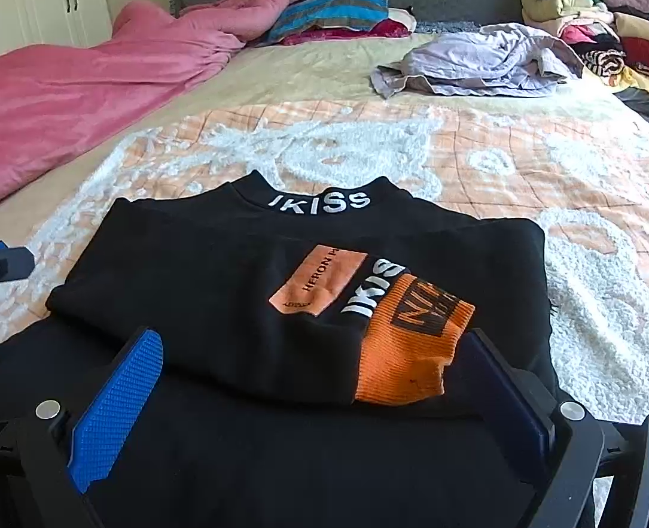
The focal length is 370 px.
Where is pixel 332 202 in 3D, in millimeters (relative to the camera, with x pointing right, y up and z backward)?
(8, 54, -323)

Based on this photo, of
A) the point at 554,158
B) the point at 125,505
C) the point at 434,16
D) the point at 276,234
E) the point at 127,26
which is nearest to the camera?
the point at 125,505

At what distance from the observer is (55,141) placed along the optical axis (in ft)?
1.905

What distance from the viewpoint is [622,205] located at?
0.966 feet

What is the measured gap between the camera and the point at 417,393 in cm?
17.8

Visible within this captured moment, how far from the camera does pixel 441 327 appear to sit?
202mm

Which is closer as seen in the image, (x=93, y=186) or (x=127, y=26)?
(x=93, y=186)

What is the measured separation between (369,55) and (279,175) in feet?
2.764

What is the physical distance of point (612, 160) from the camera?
0.376 m

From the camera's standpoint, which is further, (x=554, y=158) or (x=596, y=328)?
(x=554, y=158)

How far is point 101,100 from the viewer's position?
2.194 feet

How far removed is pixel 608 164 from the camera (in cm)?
36.6

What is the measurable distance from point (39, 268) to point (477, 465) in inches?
17.22

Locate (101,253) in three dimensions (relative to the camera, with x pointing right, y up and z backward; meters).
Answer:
(-0.210, 0.006, -0.302)

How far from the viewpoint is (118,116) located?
0.720 m

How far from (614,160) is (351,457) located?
1.635 ft

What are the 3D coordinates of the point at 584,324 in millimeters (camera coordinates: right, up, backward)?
(180, -46, -207)

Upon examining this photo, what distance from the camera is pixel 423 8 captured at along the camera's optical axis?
1.501 m

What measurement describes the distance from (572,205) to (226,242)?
33.9cm

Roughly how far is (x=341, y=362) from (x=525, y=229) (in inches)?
6.93

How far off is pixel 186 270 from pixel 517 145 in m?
0.429

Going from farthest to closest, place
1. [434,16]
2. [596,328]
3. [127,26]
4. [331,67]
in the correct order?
1. [434,16]
2. [127,26]
3. [331,67]
4. [596,328]

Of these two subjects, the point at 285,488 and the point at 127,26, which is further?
the point at 127,26
